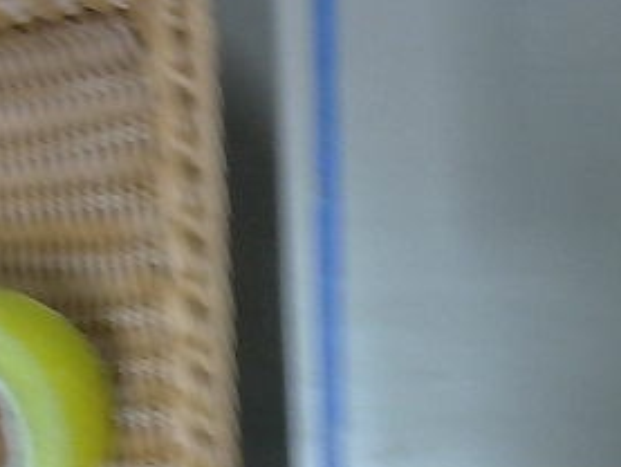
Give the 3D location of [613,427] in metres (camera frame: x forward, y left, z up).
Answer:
(0.399, -0.119, -0.076)

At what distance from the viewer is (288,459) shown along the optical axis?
0.420m

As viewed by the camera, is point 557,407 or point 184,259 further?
point 557,407

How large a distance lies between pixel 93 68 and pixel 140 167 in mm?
41

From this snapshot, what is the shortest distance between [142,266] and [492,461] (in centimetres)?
15.8

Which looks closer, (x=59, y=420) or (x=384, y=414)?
(x=59, y=420)

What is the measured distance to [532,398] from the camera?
0.403 metres

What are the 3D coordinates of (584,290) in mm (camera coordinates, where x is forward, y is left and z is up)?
(398, -106, -22)

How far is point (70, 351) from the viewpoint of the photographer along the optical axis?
15.98 inches

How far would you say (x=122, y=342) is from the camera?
0.425m

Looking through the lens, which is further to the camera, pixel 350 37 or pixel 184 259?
pixel 350 37

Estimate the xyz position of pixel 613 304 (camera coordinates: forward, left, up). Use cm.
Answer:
(39.6, -11.7, -2.7)

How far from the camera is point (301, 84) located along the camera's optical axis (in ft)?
1.350

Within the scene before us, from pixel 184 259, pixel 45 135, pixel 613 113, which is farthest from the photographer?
pixel 45 135

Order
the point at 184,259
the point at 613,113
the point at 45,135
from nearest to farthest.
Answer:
1. the point at 184,259
2. the point at 613,113
3. the point at 45,135

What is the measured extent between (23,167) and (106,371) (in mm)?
86

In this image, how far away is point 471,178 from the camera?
40.3 centimetres

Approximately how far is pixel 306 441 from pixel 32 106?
0.551 ft

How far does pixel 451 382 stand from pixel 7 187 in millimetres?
189

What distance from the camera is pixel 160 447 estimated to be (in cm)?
42.4

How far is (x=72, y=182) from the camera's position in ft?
1.394

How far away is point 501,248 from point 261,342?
0.333 ft

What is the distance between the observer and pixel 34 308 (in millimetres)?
415
